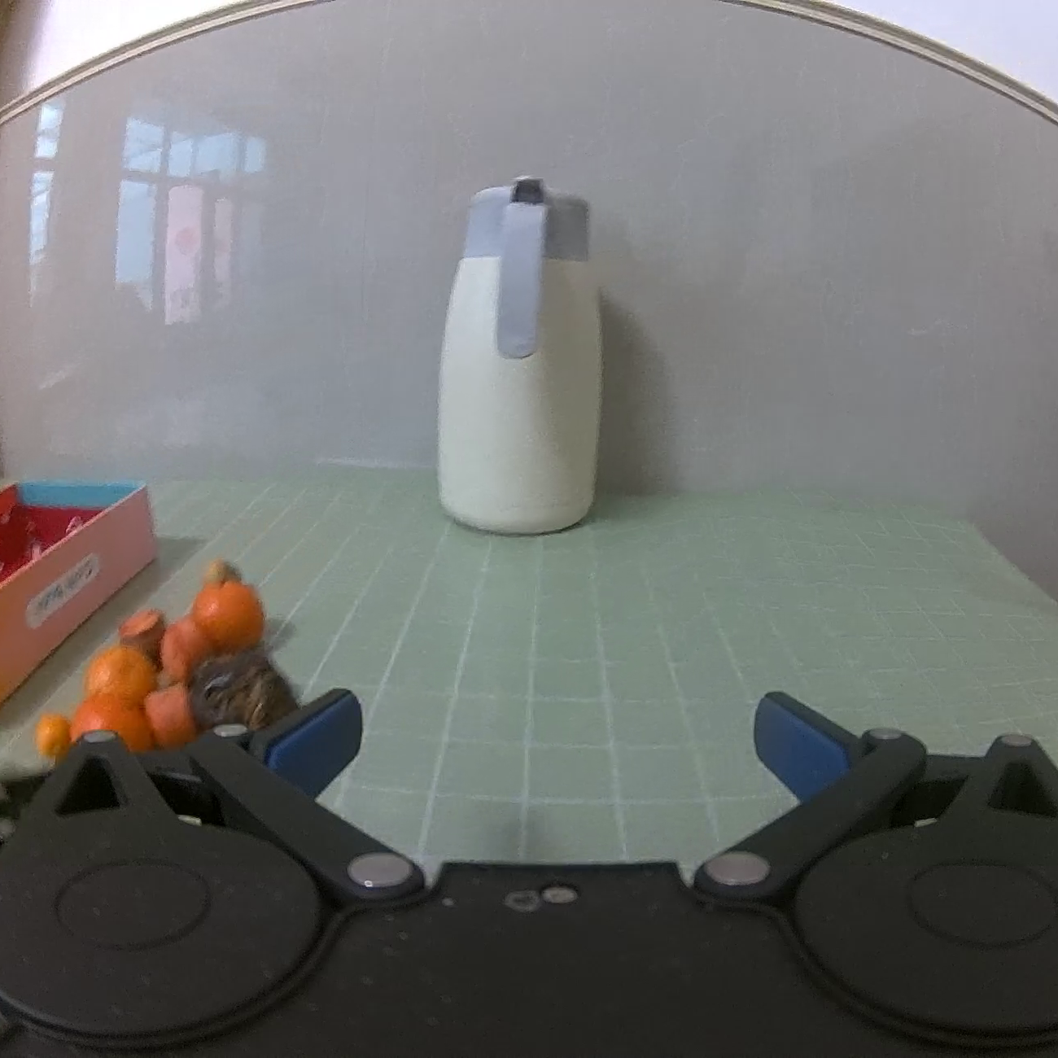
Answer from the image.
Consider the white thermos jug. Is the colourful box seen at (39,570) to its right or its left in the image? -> left
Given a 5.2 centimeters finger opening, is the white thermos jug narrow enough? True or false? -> False.
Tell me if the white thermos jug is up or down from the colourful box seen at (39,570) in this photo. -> up
